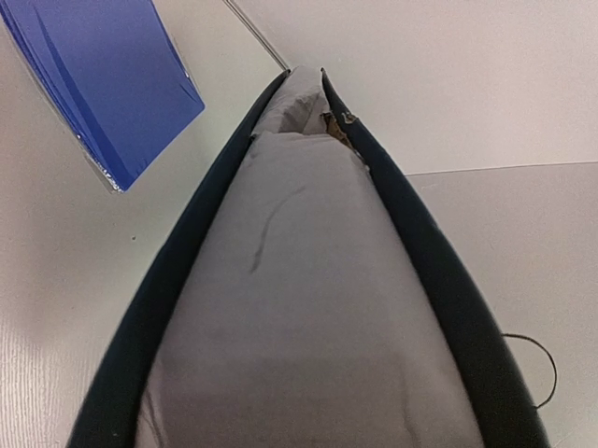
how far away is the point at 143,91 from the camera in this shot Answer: 288 mm
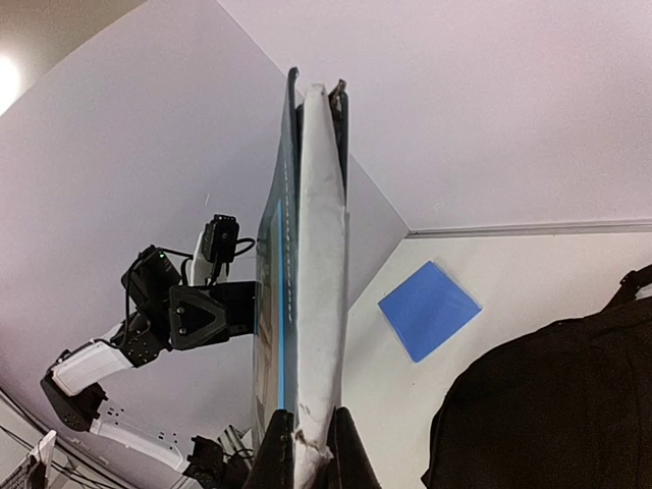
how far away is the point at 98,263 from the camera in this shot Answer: 666 mm
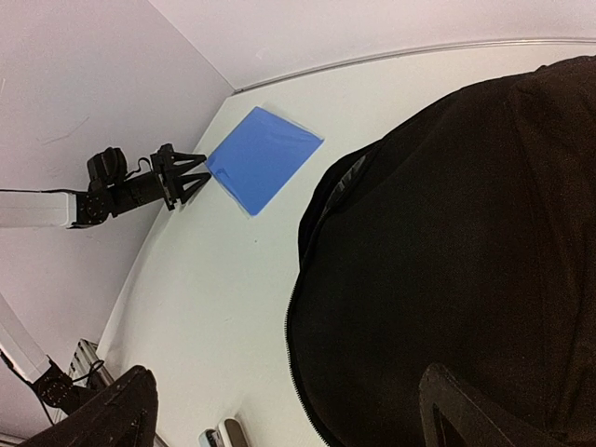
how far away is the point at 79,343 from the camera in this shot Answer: 576 mm
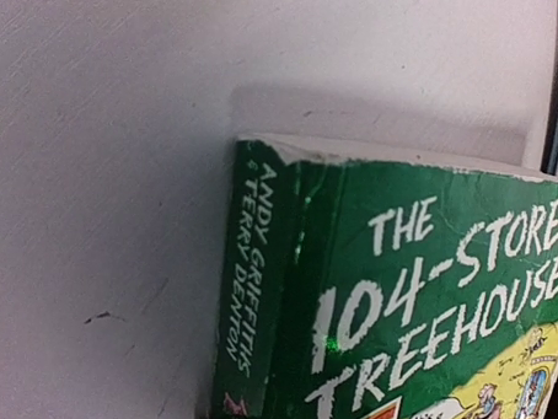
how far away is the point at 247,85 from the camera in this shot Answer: 78 mm
